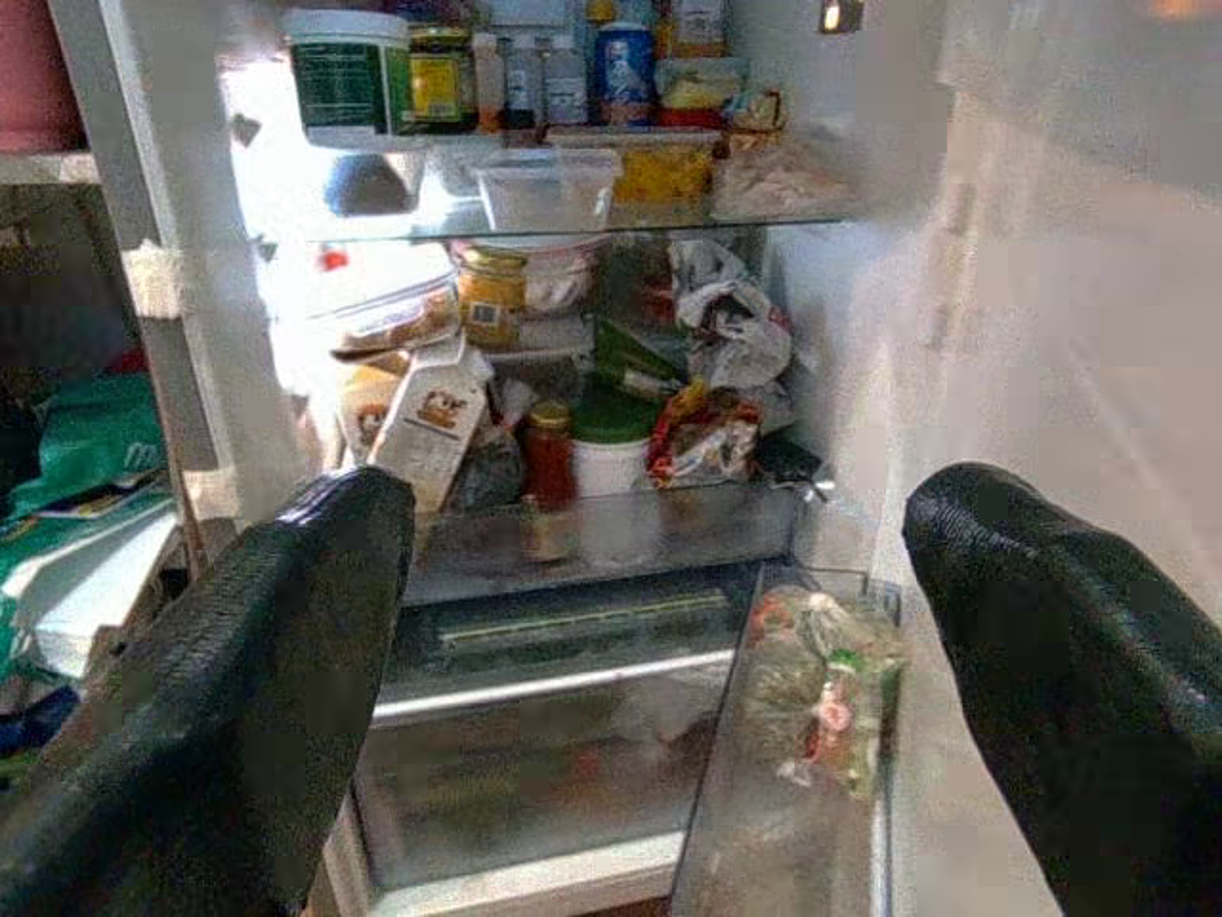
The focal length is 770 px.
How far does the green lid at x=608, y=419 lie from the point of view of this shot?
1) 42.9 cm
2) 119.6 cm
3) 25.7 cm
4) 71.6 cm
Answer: 4) 71.6 cm
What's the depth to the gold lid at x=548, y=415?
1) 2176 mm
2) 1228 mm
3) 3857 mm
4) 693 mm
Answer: 4) 693 mm
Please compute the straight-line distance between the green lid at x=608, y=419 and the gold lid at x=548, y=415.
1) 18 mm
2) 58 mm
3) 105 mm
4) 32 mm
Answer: 2) 58 mm
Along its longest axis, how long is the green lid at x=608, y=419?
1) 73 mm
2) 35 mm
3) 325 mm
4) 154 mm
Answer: 1) 73 mm
